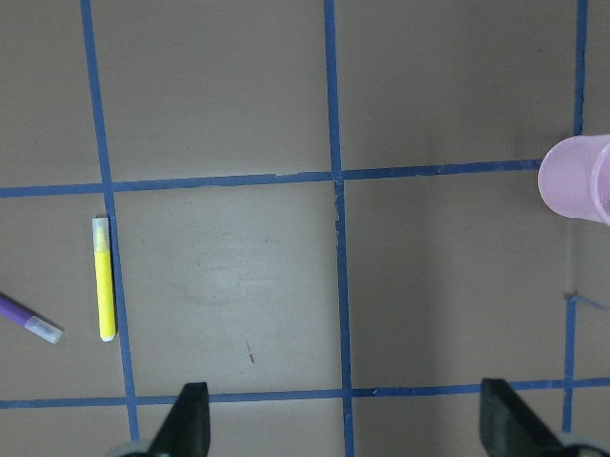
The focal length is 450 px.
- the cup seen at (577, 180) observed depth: 378 millimeters.
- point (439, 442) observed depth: 494 millimeters.
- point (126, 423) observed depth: 502 millimeters.
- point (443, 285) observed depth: 469 millimeters.
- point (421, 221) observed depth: 461 millimeters.
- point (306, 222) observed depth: 464 millimeters.
